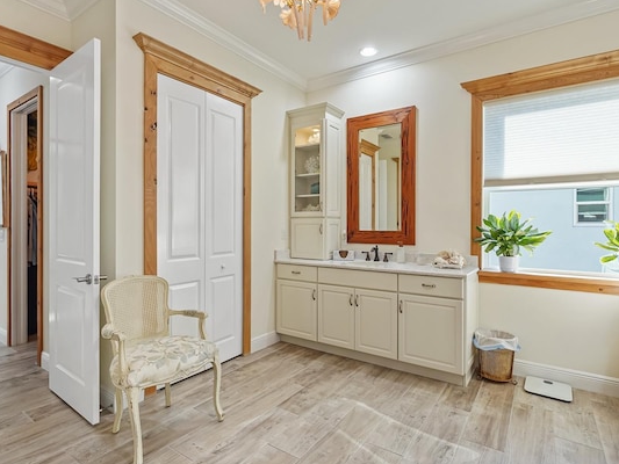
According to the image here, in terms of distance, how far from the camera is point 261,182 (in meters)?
3.61

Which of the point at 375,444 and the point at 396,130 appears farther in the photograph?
the point at 396,130

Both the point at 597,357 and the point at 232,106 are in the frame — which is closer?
the point at 597,357

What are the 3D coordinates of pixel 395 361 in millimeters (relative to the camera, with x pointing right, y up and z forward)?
(780, -1172, 3061)

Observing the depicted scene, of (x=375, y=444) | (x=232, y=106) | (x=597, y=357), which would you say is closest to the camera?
(x=375, y=444)

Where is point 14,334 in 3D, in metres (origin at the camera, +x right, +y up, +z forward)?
(-3.06, -1.07, 3.74)

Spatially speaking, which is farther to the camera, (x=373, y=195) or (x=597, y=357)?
(x=373, y=195)

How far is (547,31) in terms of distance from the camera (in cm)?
274

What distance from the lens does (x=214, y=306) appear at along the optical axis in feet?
10.2

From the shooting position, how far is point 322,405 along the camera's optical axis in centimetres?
245

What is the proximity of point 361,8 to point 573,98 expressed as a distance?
184cm

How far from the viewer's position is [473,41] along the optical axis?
3041 mm

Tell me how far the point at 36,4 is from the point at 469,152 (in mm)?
3570

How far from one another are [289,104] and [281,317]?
7.86ft

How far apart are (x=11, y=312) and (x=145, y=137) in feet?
8.77

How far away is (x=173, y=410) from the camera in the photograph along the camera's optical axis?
7.93 feet

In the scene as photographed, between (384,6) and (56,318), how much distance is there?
341 cm

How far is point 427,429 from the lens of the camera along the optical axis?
2.12 metres

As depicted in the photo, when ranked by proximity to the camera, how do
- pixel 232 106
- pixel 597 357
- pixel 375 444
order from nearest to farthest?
pixel 375 444 < pixel 597 357 < pixel 232 106

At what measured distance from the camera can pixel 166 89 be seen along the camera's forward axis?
273 cm

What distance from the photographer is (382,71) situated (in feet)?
11.8

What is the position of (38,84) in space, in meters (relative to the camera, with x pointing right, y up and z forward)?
(-2.40, 1.32, 3.22)

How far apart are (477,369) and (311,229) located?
2.06 m
